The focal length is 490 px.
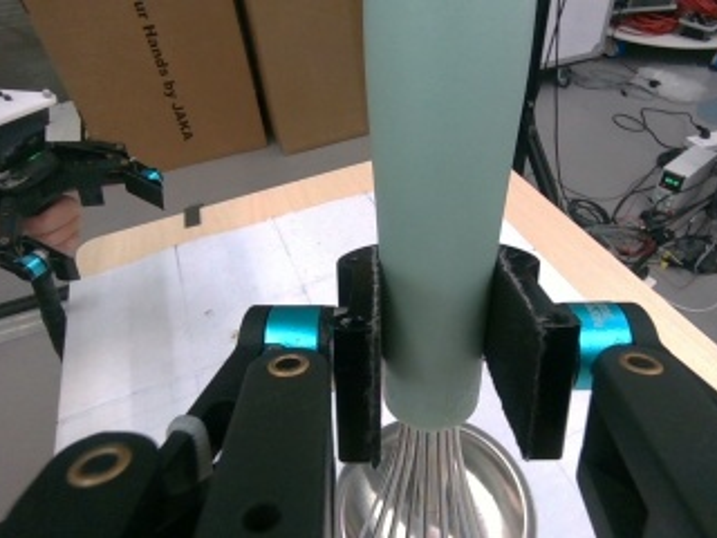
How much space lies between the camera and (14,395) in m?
1.294

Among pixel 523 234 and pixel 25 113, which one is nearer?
pixel 25 113

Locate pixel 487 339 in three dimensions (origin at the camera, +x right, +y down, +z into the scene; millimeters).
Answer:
(26, 14, 98)

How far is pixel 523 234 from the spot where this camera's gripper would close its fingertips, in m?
0.488

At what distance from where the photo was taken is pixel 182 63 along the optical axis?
1.836m

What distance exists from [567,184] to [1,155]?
1.691 meters

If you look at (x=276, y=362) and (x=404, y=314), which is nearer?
(x=276, y=362)

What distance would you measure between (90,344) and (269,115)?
1.744 meters

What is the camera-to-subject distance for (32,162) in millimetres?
395

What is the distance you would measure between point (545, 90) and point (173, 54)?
162.6 centimetres

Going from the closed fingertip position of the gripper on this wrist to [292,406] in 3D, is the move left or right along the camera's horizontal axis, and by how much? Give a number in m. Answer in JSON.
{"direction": "left", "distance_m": 0.023}

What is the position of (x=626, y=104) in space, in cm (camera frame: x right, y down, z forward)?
(118.0, -72.6, 207.5)

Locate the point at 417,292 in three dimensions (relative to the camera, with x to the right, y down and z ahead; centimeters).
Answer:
(1.1, 0.4, 8.7)

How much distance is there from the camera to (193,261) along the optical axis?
58.9cm

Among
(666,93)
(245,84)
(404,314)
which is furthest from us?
(666,93)

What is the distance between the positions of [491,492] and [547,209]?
37.2cm

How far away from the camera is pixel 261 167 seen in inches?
80.52

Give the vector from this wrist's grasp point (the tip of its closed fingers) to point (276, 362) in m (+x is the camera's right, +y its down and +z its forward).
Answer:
(-0.026, 0.007, -0.041)

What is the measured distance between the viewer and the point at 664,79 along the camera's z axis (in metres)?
2.206

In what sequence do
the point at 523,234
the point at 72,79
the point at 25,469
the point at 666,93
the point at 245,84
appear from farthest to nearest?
the point at 666,93, the point at 245,84, the point at 72,79, the point at 25,469, the point at 523,234

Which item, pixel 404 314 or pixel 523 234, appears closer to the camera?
pixel 404 314

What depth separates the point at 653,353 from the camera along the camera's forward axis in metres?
0.068

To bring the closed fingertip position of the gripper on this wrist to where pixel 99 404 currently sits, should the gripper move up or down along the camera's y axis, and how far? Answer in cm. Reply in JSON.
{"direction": "down", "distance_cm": 11.7}

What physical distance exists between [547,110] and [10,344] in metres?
2.157

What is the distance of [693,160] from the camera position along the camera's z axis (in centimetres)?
145.3

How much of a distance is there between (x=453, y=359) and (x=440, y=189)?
36 mm

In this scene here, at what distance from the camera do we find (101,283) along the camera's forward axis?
1.892 ft
